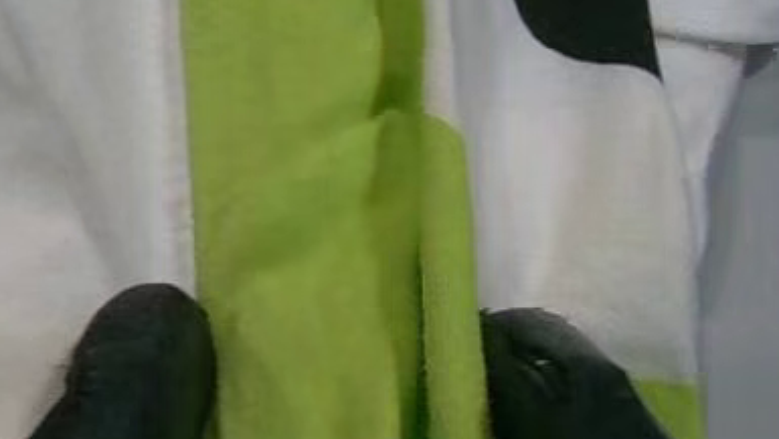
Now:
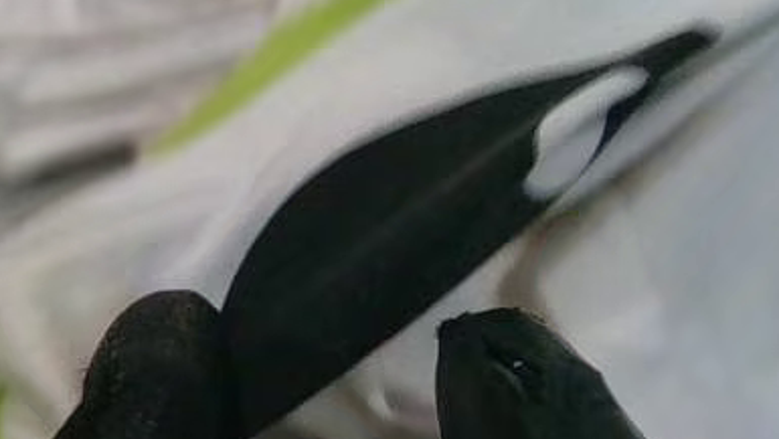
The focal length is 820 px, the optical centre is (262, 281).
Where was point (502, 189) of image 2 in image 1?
moved
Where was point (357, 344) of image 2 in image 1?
moved
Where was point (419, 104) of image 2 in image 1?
out of view
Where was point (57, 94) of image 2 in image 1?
out of view
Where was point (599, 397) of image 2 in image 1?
on the gripper
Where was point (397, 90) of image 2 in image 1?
out of view
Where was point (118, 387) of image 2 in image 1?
on the gripper
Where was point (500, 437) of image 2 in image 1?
on the gripper
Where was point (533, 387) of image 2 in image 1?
on the gripper
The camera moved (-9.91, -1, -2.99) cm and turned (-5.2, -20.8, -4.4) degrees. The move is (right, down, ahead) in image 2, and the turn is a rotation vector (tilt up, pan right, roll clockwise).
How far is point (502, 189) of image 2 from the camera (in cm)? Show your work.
Same point in image 1: it moved, so can't triangulate
Depth: about 10.4 cm
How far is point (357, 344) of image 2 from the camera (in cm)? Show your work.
Same point in image 1: it moved, so can't triangulate
Depth: about 10.1 cm
